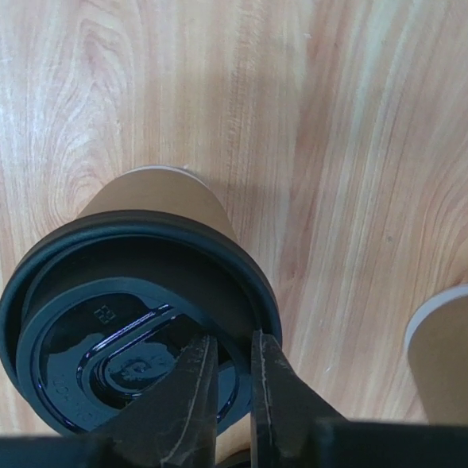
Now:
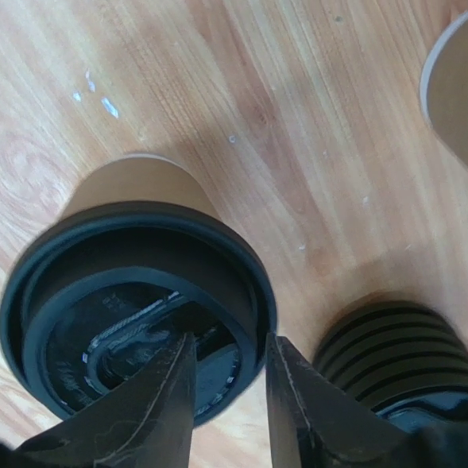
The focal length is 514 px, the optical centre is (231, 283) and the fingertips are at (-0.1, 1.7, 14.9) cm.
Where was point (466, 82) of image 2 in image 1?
[456, 347]
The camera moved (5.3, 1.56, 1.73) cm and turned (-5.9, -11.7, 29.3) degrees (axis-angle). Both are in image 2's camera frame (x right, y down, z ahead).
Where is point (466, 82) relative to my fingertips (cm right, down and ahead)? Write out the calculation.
In image 1: (456, 347)
Lens distortion: small
Corrected for the turn = (456, 347) rotated by (5.9, 11.7, -29.3) degrees = (581, 139)
Parallax in x = 581 − 466 = 115 px
Pixels from centre = 581 − 231 = 350 px
Depth = (focal length × move right − pixels from centre × move ahead) ÷ parallax = (514 × 5.3 − 350 × 1.73) ÷ 115 = (2724.2 − 605.5) ÷ 115 = 2118.7 ÷ 115 = 18.4 cm
Right of the camera = (x − centre x) × depth ÷ focal length = (466 − 231) × 18.4 ÷ 514 = 8.4 cm
Down from the camera = (y − centre y) × depth ÷ focal length = (82 − 283) × 18.4 ÷ 514 = -7.2 cm
From the fingertips = (right, down, depth) − fingertips = (8.4, -7.2, 18.4) − (-0.1, 1.7, 14.9) = (8.5, -8.9, 3.5) cm
Would closing now pinch that exact spot? no
